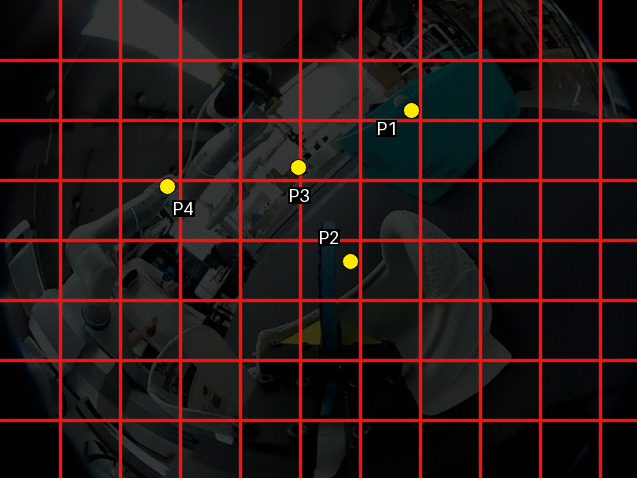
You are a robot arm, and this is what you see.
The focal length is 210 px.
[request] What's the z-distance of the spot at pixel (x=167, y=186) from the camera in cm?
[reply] 52.8 centimetres
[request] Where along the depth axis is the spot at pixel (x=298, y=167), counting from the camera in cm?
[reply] 403.9 centimetres
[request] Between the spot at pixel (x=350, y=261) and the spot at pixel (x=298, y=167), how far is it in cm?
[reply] 410.2 centimetres
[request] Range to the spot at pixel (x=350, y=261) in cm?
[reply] 33.9 centimetres
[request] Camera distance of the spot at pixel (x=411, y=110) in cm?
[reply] 20.9 centimetres
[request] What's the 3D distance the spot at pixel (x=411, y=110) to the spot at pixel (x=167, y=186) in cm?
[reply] 73.3 centimetres
